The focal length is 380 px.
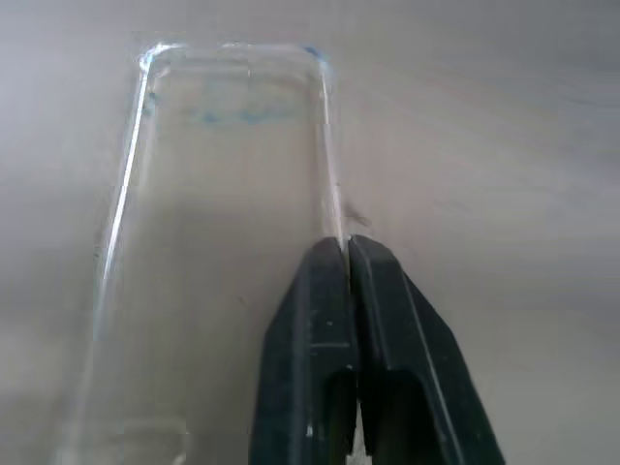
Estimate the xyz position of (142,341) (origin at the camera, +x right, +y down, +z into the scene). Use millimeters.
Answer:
(-40, 26, 91)

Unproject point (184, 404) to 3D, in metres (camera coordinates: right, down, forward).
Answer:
(-0.028, 0.038, 0.084)

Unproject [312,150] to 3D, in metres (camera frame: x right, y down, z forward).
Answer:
(0.001, -0.025, 0.115)

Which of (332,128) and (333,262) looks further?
(332,128)

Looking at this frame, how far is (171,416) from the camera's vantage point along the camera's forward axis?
0.08 metres

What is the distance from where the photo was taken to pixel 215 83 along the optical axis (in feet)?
0.40

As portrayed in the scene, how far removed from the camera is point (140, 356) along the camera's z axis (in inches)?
3.51

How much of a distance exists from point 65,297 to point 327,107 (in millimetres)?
91

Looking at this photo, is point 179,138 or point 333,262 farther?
point 179,138

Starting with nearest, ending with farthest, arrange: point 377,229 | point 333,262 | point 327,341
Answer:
point 327,341, point 333,262, point 377,229

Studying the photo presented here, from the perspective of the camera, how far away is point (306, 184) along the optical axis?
4.35 inches

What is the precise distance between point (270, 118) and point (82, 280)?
0.229ft

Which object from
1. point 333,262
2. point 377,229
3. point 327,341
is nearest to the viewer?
point 327,341

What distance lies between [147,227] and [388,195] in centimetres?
6.7

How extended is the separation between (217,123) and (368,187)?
51 millimetres

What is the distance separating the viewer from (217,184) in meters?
0.11

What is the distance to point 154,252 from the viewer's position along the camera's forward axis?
10.1cm

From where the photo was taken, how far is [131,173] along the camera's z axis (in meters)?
0.11

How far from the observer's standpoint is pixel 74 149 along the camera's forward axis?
110 millimetres

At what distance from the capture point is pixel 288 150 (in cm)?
11.5

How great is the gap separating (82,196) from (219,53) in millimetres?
64

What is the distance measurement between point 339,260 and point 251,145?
5.2cm

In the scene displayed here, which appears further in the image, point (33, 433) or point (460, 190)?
point (460, 190)
